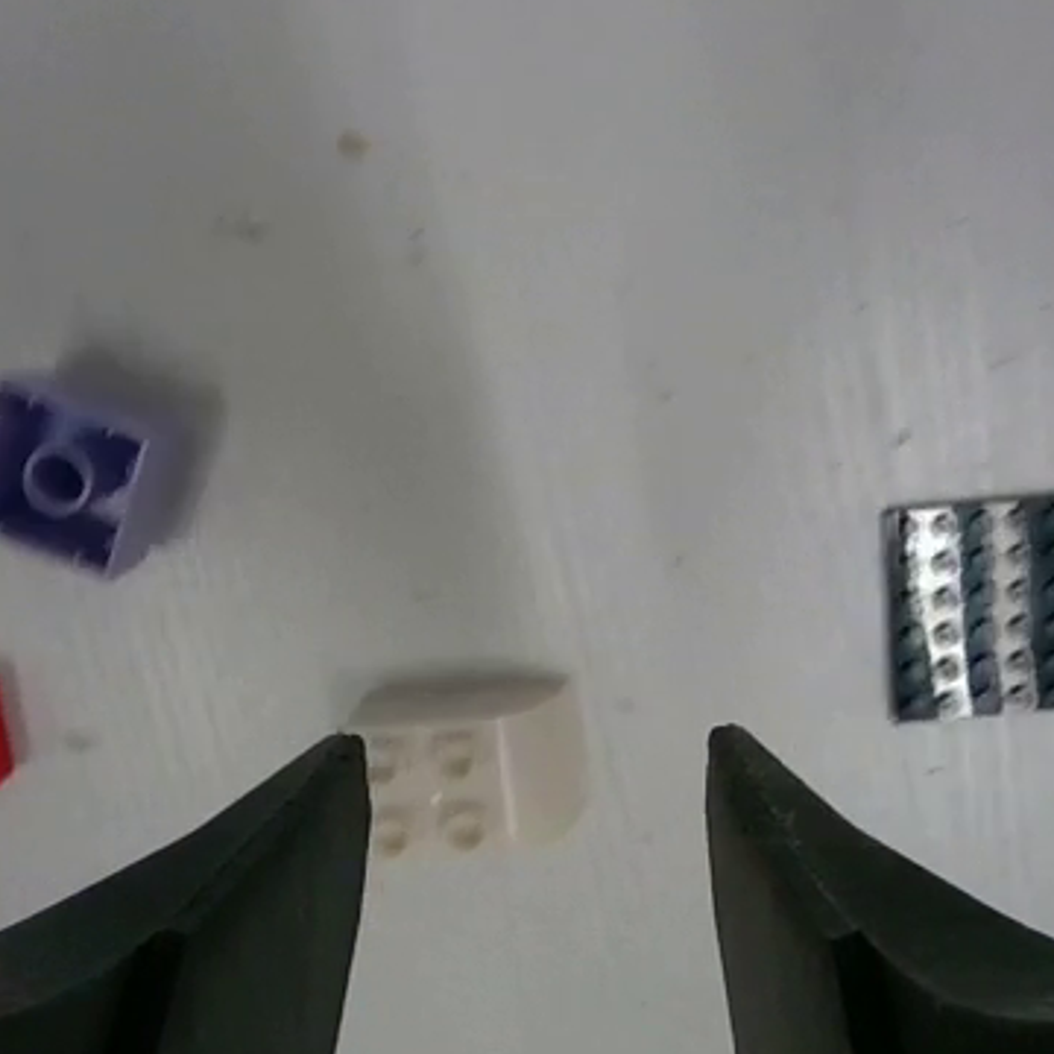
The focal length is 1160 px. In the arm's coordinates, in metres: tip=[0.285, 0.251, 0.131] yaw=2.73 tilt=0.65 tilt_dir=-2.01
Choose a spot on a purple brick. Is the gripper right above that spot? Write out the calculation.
Purple brick: at (74, 478)
Where the gripper would land: (543, 595)
Gap right in the picture ≈ -0.092 m
Gap up in the picture ≈ 0.029 m
Picture right, in the arm's axes = (cos(yaw), sin(yaw)) = (cos(2.73), sin(2.73)) = (-0.916, 0.400)
Picture up, in the arm's axes = (-sin(yaw), cos(yaw)) = (-0.400, -0.916)
Move = gap right · picture right + gap up · picture up = -0.092 · (-0.916, 0.400) + 0.029 · (-0.400, -0.916) = (0.073, -0.063) m
Target = tip + move = (0.285, 0.251) + (0.073, -0.063) = (0.358, 0.188) m
Distance to move = √(0.073² + (-0.063)²) = 0.096 m
Lined up (within 0.02 m)? 0.096 ≥ 0.02, so no
